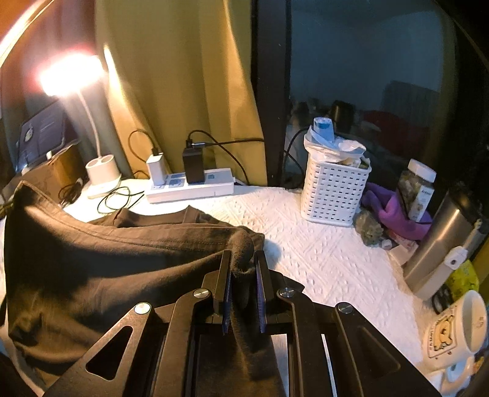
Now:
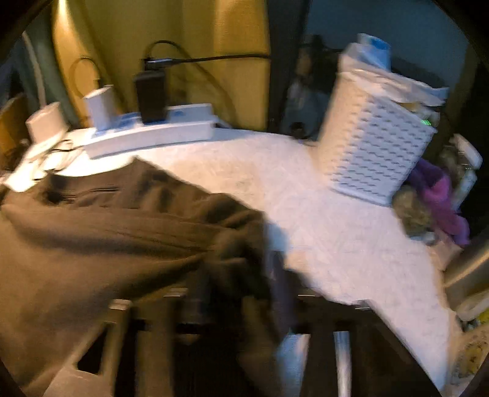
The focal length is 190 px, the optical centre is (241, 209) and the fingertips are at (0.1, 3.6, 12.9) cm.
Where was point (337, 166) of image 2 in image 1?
[307, 205]
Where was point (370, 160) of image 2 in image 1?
[327, 199]
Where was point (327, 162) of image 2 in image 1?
[303, 203]
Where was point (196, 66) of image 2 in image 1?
[220, 146]
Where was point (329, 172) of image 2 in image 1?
[305, 210]
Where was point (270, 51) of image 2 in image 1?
[263, 137]
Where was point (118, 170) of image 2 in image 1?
[177, 213]
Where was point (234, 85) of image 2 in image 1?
[244, 157]
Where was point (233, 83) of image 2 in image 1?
[243, 156]
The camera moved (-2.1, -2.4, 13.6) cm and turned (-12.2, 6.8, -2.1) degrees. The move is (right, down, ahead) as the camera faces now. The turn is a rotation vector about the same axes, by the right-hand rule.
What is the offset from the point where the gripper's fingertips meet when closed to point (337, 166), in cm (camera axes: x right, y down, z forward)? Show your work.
Same point in image 1: (307, 205)
Lens distortion: too large to triangulate
Estimated depth ~ 16.8 cm
Right of the camera ~ 9.5 cm
Down from the camera ~ -4.3 cm
From the fingertips = (right, down, depth) - fingertips = (9.5, -4.3, 16.8) - (0.1, 3.6, 12.9) = (9.4, -7.9, 3.9) cm
Between the fingers? no
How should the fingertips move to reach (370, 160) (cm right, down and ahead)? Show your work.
Same point in image 1: (327, 199)
Lens distortion: too large to triangulate
Estimated depth ~ 14.7 cm
Right of the camera ~ 12.3 cm
Down from the camera ~ -4.7 cm
From the fingertips = (right, down, depth) - fingertips = (12.3, -4.7, 14.7) - (0.1, 3.6, 12.9) = (12.2, -8.3, 1.8) cm
Between the fingers? no
